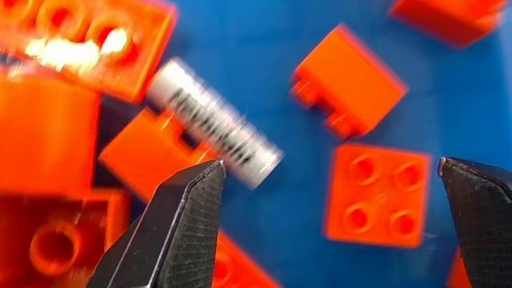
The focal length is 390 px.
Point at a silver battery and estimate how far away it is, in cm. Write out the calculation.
Position in the image: (212, 121)
Edges: (156, 72), (269, 173)
Span in pixels = sqrt((269 - 156)**2 + (173 - 72)**2) = 152 px
Actual span ~ 4.6 cm
Distance = focal length * actual span / span in pixels = 390 * 4.6 / 152 = 11.8 cm
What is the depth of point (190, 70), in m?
0.13
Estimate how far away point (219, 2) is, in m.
0.14
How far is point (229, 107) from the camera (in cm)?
13.2
